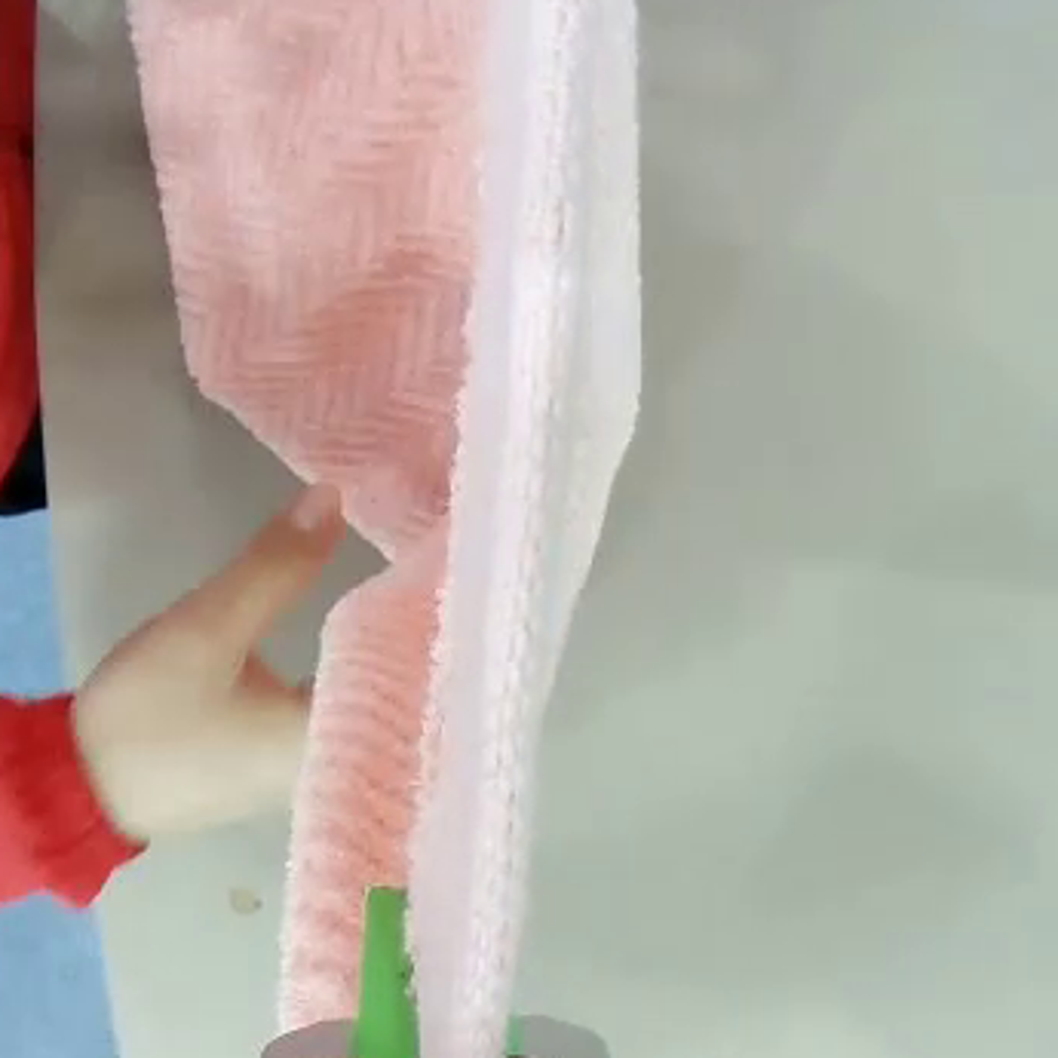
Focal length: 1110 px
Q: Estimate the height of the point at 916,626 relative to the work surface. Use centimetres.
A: 0.0
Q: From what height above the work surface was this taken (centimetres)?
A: 47.8
